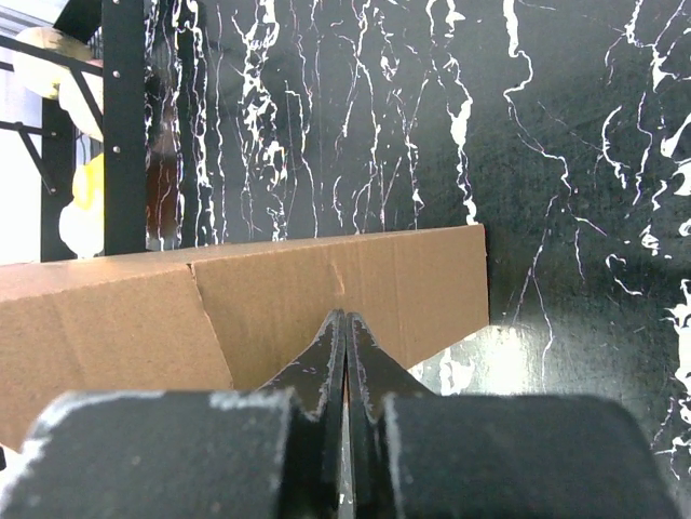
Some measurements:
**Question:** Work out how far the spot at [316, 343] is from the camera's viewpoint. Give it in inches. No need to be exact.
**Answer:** 4 in

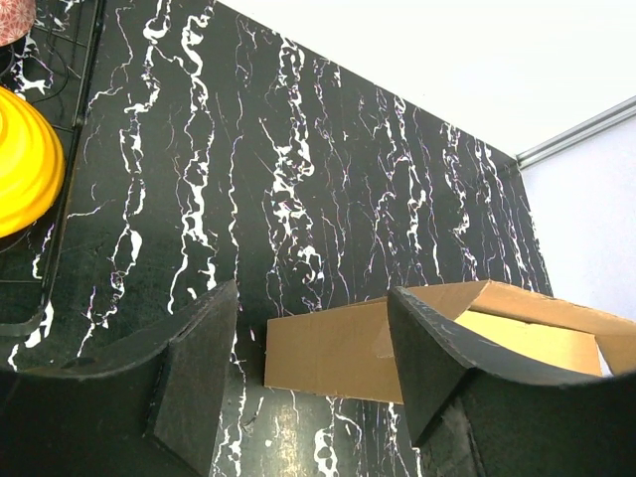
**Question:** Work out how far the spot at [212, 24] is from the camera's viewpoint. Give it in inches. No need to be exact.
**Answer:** 18 in

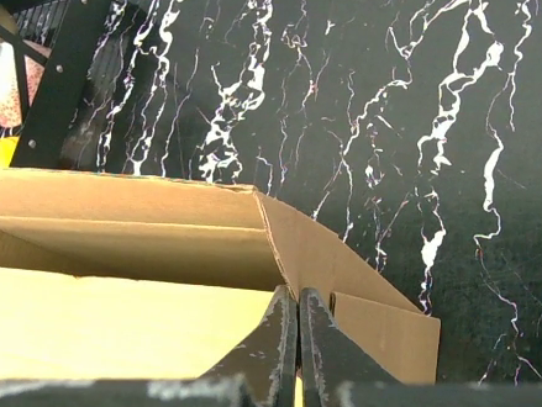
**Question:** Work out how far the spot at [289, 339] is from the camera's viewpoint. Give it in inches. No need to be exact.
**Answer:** 4 in

